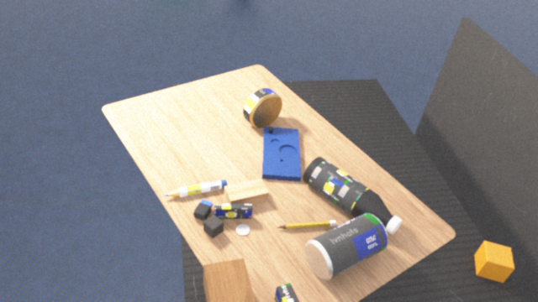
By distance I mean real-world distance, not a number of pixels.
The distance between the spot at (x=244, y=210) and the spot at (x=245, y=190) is 4.6 cm.
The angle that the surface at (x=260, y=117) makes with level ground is 90 deg.
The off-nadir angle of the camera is 49 deg.
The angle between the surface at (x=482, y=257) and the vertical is 1 deg.
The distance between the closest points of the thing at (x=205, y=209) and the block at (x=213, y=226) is 1.3 cm.
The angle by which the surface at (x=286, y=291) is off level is 0 deg.
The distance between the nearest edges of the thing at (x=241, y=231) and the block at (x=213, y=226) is 2.1 cm.
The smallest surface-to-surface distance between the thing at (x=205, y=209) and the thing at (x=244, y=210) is 0.6 cm.
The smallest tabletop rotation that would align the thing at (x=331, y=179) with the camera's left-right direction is 44 deg.
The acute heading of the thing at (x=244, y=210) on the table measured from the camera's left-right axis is 5 deg.
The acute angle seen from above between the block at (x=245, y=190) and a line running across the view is 22 deg.
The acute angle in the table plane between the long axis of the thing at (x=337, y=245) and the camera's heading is 53 deg.
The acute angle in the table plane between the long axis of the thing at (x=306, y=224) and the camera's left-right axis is 9 deg.
